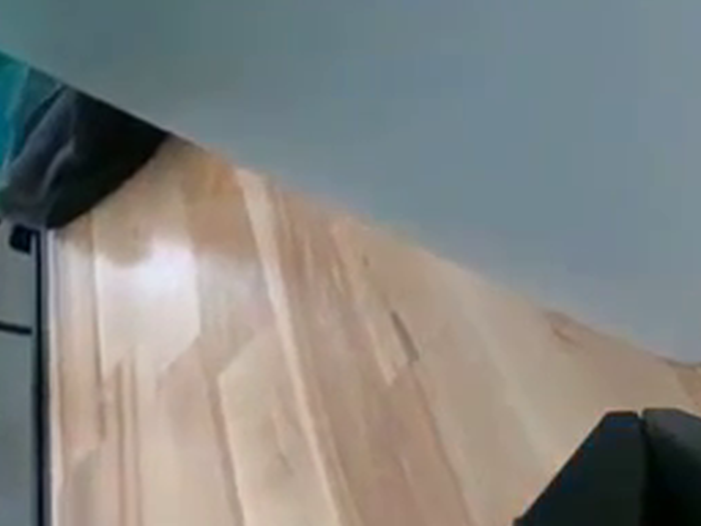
Operator: Say the depth of pixel (x=683, y=4). Report lengths in inches.
Robot: 6.6 inches.
Operator: Say the depth of pixel (x=75, y=179). Report lengths in inches.
Robot: 23.9 inches.
Operator: Say the depth of pixel (x=245, y=486). Report lengths in inches.
Robot: 14.8 inches.
Operator: Say the depth of pixel (x=576, y=417). Report lengths in inches.
Robot: 10.1 inches.
Operator: Say the depth of pixel (x=53, y=34). Report lengths in inches.
Robot: 6.6 inches.
Operator: Say the depth of pixel (x=116, y=280). Report lengths in inches.
Robot: 21.8 inches.
Operator: distance from camera to pixel (x=182, y=384) (inches)?
Robot: 17.7 inches.
Operator: Length of the straight line joining pixel (x=576, y=417) and pixel (x=75, y=179) (inches)?
Robot: 16.9 inches.
